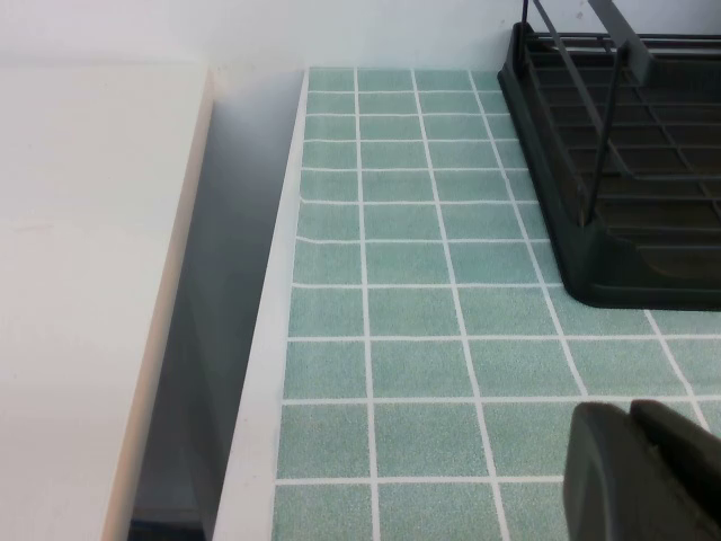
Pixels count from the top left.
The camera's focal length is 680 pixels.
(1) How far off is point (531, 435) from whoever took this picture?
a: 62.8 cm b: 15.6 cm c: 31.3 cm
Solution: c
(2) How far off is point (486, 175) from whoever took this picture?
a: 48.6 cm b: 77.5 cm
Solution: a
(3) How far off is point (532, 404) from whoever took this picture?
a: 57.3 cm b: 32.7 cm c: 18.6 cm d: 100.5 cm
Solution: b
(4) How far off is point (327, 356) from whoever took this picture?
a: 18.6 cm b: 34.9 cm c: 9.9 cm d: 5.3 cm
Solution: b
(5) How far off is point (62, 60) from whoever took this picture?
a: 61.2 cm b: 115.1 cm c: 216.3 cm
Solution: a
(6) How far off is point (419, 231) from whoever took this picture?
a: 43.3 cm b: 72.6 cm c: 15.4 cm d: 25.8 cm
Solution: a
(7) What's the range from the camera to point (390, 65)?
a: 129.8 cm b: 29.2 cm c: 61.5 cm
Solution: c
